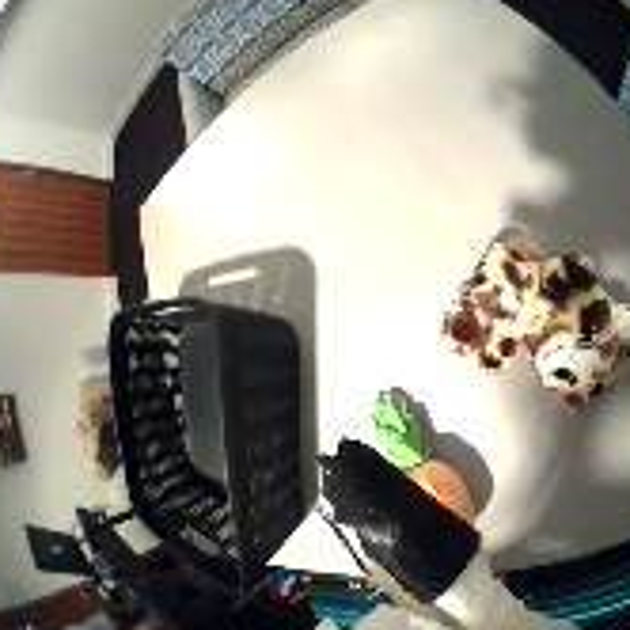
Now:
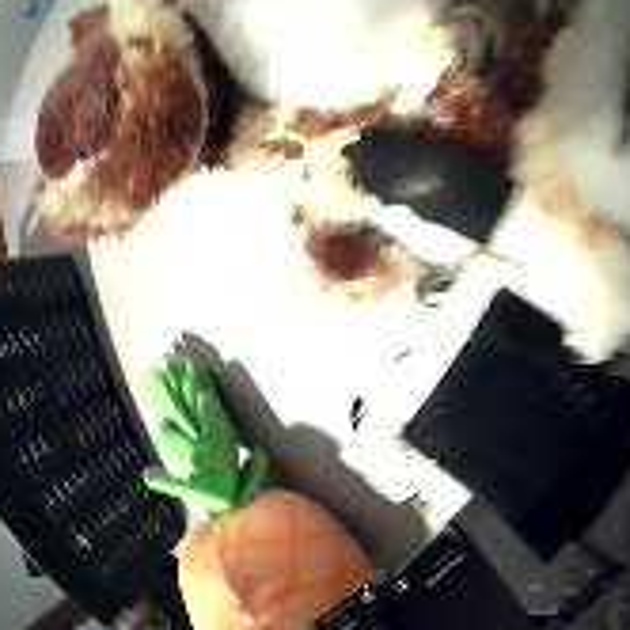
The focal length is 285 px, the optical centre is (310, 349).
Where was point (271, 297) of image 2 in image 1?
[449, 378]
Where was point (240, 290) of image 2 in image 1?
[435, 372]
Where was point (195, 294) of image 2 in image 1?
[408, 369]
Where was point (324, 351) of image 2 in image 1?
[466, 399]
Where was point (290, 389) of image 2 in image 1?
[446, 414]
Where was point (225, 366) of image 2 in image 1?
[414, 403]
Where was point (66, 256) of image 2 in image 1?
[286, 320]
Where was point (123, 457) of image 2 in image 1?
[292, 456]
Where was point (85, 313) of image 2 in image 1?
[296, 359]
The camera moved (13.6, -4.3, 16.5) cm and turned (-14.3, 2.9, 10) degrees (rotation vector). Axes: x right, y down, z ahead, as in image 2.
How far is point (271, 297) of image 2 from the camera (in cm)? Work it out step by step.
Match in image 1: (449, 378)
Lens distortion: too large to triangulate
Estimated depth ≈ 10.4 cm
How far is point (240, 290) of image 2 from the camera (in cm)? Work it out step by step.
Match in image 1: (435, 372)
Lens distortion: too large to triangulate
Estimated depth ≈ 11.0 cm
